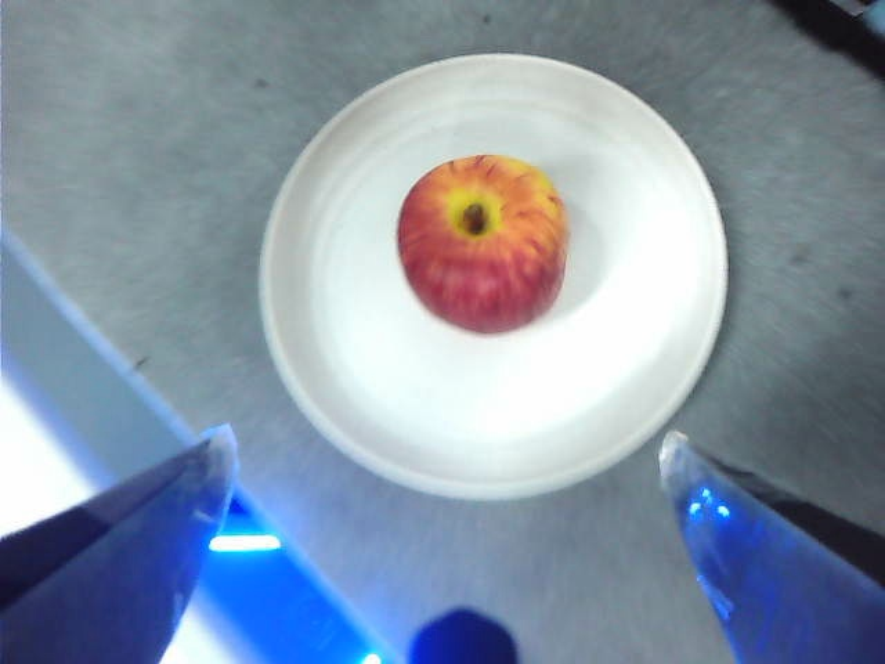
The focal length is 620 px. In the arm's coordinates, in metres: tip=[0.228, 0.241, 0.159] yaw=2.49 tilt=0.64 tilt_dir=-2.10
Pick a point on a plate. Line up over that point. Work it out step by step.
Plate: at (452, 411)
Spot straight below the gripper: (480, 476)
Error right in the image: about -0.013 m
Error up in the image: about 0.028 m
Image right, in the arm's axes = (cos(yaw), sin(yaw)) = (cos(2.49), sin(2.49)) = (-0.795, 0.606)
Image up, in the arm's axes = (-sin(yaw), cos(yaw)) = (-0.606, -0.795)
Move = error right * image right + error up * image up = -0.013 * (-0.795, 0.606) + 0.028 * (-0.606, -0.795) = (-0.007, -0.030) m
Target = tip + move = (0.228, 0.241) + (-0.007, -0.030) = (0.221, 0.211) m
Distance to move = sqrt((-0.007)^2 + (-0.030)^2) = 0.031 m
Lined up before the move (within 0.02 m)? 0.031 >= 0.02, so no
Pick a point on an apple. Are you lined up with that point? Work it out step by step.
Apple: at (484, 227)
Spot straight below the gripper: (480, 476)
Error right in the image: about 0.005 m
Error up in the image: about 0.086 m
Image right, in the arm's axes = (cos(yaw), sin(yaw)) = (cos(2.49), sin(2.49)) = (-0.795, 0.606)
Image up, in the arm's axes = (-sin(yaw), cos(yaw)) = (-0.606, -0.795)
Move = error right * image right + error up * image up = 0.005 * (-0.795, 0.606) + 0.086 * (-0.606, -0.795) = (-0.056, -0.065) m
Target = tip + move = (0.228, 0.241) + (-0.056, -0.065) = (0.172, 0.176) m
Distance to move = sqrt((-0.056)^2 + (-0.065)^2) = 0.086 m
Lined up (within 0.02 m)? 0.086 >= 0.02, so no
